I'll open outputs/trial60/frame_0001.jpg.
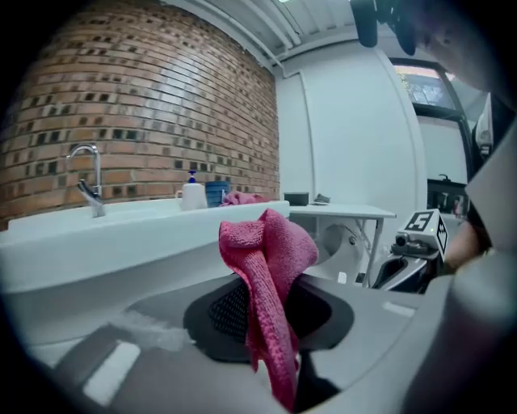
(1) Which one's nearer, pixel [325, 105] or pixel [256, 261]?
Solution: Pixel [256, 261].
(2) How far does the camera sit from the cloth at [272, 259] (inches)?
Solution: It's about 3.4 inches away.
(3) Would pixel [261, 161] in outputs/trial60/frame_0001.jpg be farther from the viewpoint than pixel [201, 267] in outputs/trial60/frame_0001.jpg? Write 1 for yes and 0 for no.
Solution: 1
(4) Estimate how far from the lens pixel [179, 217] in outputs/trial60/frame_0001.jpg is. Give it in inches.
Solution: It's 5.0 inches away.
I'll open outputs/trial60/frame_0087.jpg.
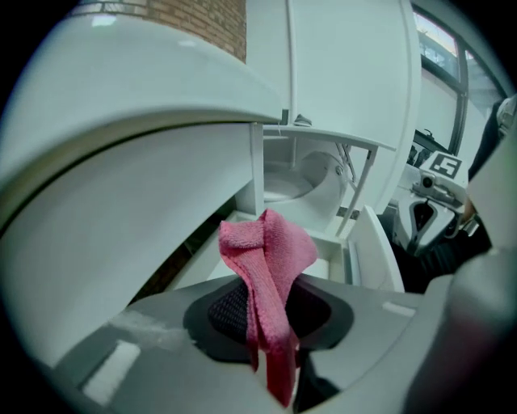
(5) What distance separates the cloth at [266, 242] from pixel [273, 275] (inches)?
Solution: roughly 1.0 inches
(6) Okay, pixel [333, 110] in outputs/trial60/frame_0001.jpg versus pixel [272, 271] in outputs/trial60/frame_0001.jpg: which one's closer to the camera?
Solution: Pixel [272, 271] in outputs/trial60/frame_0001.jpg is nearer.
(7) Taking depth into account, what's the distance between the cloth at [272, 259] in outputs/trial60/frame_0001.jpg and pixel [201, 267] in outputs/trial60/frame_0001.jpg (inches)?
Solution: Approximately 5.6 inches.
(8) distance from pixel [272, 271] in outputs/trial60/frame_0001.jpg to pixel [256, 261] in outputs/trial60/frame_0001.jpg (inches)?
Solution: 0.5 inches
